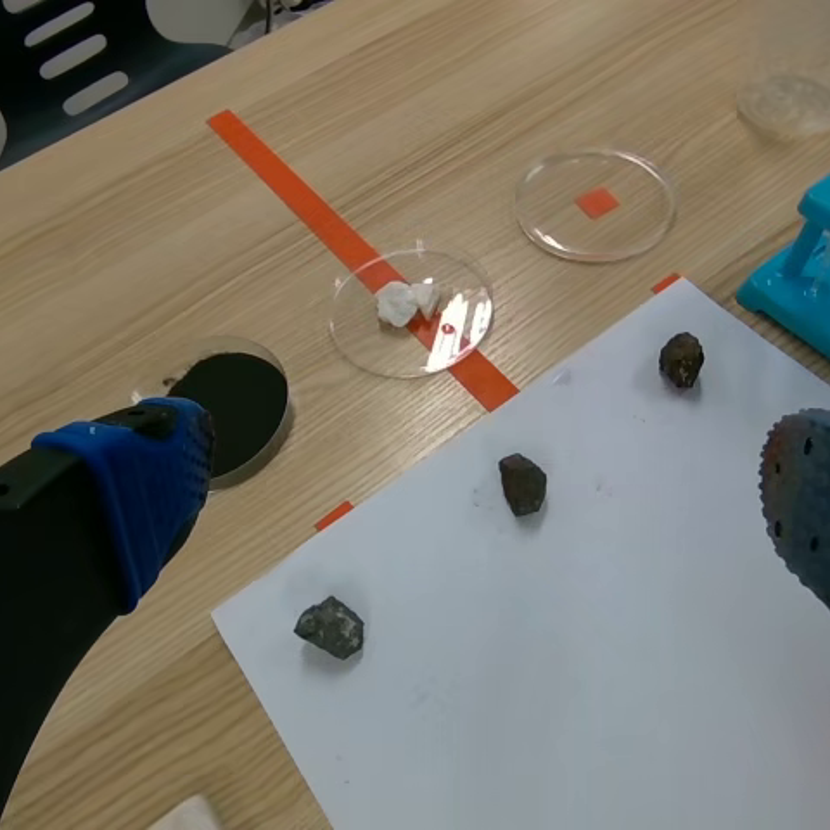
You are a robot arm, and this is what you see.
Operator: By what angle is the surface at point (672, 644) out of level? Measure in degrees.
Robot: 0 degrees
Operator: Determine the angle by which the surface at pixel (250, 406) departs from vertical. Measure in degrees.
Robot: 85 degrees
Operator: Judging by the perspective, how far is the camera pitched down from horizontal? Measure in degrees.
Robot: 58 degrees
